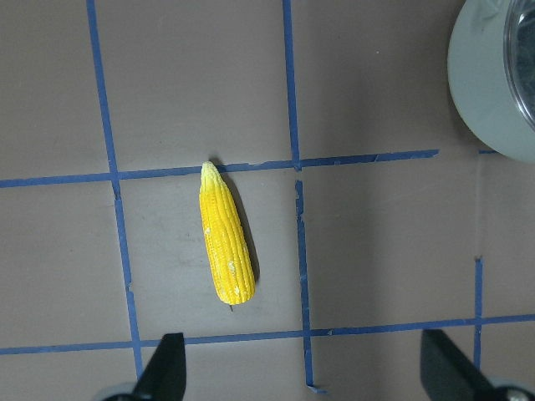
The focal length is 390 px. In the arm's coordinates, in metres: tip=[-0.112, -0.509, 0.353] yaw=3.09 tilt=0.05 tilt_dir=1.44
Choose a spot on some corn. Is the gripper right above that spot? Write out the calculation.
Corn: at (227, 251)
Going straight down, the gripper lands at: (280, 202)
Error right in the image ≈ -0.068 m
Error up in the image ≈ -0.058 m
Image right, in the arm's axes = (cos(yaw), sin(yaw)) = (cos(3.09), sin(3.09)) = (-0.999, 0.052)
Image up, in the arm's axes = (-sin(yaw), cos(yaw)) = (-0.052, -0.999)
Move = error right × image right + error up × image up = -0.068 × (-0.999, 0.052) + (-0.058) × (-0.052, -0.999) = (0.071, 0.054) m
New position = tip + move = (-0.112, -0.509) + (0.071, 0.054) = (-0.041, -0.455) m
Length of the move = √(0.071² + 0.054²) = 0.089 m
Lined up (within 0.02 m)? 0.089 ≥ 0.02, so no
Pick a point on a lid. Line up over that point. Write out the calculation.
Lid: at (519, 43)
Going straight down, the gripper lands at: (280, 202)
Error right in the image ≈ 0.226 m
Error up in the image ≈ 0.171 m
Image right, in the arm's axes = (cos(yaw), sin(yaw)) = (cos(3.09), sin(3.09)) = (-0.999, 0.052)
Image up, in the arm's axes = (-sin(yaw), cos(yaw)) = (-0.052, -0.999)
Move = error right × image right + error up × image up = 0.226 × (-0.999, 0.052) + 0.171 × (-0.052, -0.999) = (-0.235, -0.159) m
New position = tip + move = (-0.112, -0.509) + (-0.235, -0.159) = (-0.347, -0.668) m
Length of the move = √((-0.235)² + (-0.159)²) = 0.284 m
Lined up before the move (within 0.02 m)? 0.284 ≥ 0.02, so no
